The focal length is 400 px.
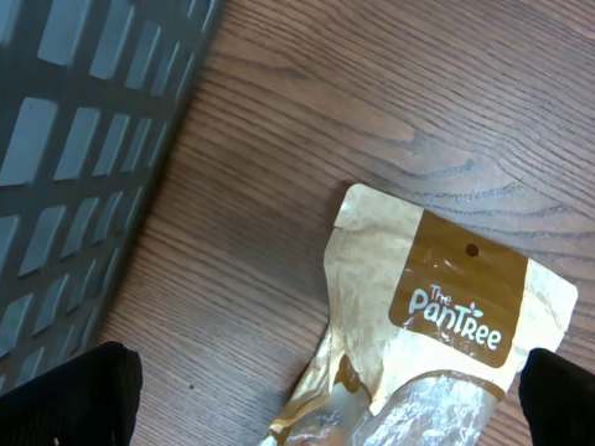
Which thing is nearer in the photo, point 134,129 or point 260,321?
point 134,129

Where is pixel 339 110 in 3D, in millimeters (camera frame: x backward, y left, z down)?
(-242, -25, -68)

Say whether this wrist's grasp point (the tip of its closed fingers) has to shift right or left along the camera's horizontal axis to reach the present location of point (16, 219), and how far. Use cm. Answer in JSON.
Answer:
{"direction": "left", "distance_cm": 9.0}

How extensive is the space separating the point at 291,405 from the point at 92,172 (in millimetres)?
182

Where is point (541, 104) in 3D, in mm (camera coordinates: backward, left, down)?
(-225, -143, -69)

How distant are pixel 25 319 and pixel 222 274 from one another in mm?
120

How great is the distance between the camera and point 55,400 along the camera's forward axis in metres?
0.073

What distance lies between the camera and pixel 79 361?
0.273 feet

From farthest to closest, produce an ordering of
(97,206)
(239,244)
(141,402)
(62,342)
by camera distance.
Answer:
1. (141,402)
2. (239,244)
3. (62,342)
4. (97,206)

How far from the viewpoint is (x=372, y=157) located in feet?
0.796

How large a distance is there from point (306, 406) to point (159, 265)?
13.1cm

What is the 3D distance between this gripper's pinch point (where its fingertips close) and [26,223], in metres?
0.103

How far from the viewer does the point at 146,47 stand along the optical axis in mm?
154

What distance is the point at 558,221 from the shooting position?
0.760ft

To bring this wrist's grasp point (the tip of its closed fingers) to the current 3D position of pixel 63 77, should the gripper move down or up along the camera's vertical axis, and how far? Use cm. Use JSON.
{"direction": "up", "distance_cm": 7.5}

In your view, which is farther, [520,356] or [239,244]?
[239,244]

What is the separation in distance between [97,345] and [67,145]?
0.194m

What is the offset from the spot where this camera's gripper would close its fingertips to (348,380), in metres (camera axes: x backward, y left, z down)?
(-0.137, -0.024, 0.058)

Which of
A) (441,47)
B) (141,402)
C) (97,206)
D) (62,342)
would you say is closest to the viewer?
(97,206)

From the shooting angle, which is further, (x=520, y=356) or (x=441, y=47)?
(x=441, y=47)

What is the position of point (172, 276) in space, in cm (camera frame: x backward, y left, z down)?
(-27.1, 8.1, 3.5)

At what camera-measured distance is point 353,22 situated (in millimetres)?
234

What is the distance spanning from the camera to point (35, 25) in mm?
100

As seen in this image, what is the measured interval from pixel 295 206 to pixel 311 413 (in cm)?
12.5

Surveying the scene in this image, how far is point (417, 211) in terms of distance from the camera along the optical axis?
0.221m

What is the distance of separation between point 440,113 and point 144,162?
0.547ft

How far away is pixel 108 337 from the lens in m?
0.284
